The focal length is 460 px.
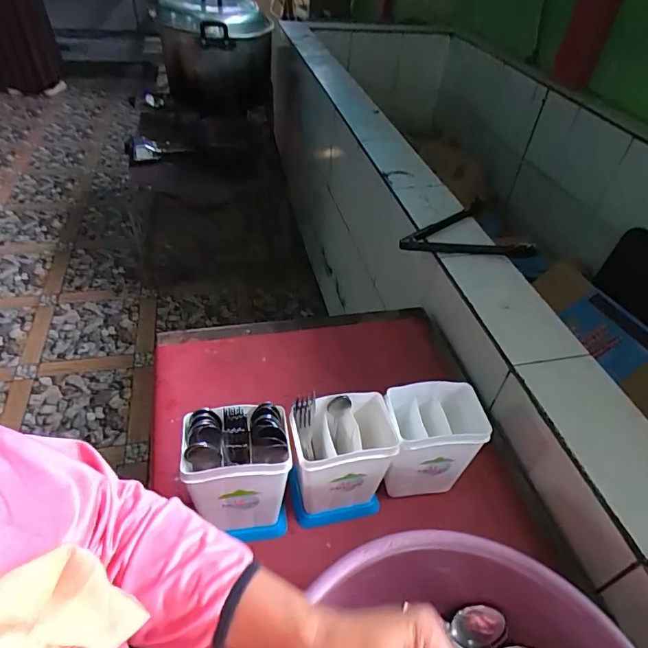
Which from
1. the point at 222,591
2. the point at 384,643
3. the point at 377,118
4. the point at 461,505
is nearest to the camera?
the point at 384,643

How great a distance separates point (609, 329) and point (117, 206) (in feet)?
6.941

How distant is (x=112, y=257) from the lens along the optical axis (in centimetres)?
204.0

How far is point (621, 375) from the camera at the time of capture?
1342 millimetres

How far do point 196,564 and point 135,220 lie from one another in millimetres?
2131

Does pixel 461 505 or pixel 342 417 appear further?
pixel 461 505

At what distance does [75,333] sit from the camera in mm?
1737

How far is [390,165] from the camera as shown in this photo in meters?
1.355

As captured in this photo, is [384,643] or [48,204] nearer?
[384,643]

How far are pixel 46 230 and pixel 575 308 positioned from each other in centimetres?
221.9

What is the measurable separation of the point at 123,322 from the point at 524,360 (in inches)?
60.72

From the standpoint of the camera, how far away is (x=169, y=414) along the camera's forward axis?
736 millimetres

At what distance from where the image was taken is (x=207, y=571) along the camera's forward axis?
0.314 m

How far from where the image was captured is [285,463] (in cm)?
51.7

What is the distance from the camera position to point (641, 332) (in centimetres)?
134.1

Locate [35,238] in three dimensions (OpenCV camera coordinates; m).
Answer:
(-1.312, -0.388, 2.077)

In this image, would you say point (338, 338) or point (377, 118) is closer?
point (338, 338)

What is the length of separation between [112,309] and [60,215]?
0.677 metres

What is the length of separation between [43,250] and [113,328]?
0.581 meters

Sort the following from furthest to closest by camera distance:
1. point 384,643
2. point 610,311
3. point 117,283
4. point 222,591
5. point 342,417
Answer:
1. point 117,283
2. point 610,311
3. point 342,417
4. point 222,591
5. point 384,643

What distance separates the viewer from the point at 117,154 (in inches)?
97.52

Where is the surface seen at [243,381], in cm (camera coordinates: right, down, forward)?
(-14.5, 10.3, 82.3)

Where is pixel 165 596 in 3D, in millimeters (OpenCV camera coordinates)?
(-108, 186, 312)
